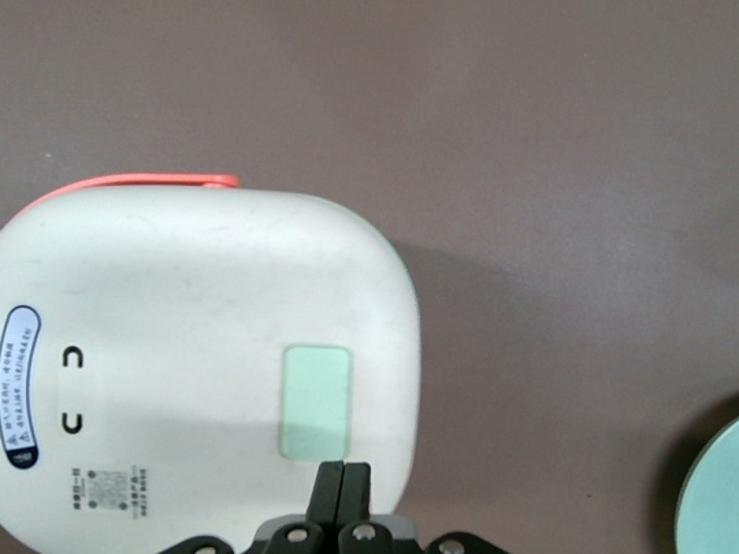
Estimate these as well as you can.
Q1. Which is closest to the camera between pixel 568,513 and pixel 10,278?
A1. Pixel 10,278

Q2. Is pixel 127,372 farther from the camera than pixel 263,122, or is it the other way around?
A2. Pixel 263,122

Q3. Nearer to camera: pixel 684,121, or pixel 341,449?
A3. Pixel 341,449

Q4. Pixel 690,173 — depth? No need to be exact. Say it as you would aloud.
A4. Thirty-seven centimetres

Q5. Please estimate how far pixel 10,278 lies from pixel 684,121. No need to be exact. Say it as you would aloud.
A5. Forty-one centimetres

